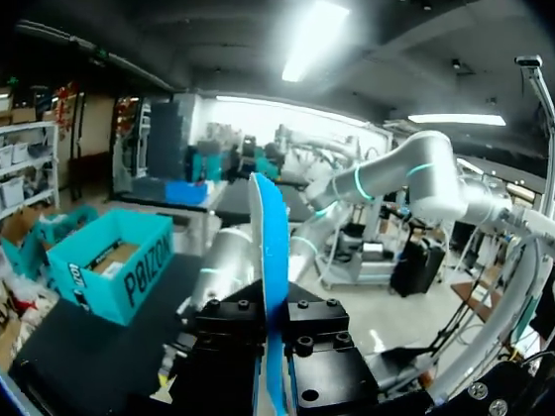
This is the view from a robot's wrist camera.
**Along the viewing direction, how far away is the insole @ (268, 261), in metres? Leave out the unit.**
0.10

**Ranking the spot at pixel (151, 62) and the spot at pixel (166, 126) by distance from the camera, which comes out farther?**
spot at pixel (151, 62)

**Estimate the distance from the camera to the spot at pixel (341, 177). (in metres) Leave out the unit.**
0.59

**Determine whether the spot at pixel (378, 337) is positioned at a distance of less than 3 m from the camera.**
Yes.

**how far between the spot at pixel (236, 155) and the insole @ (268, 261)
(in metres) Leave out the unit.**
6.02

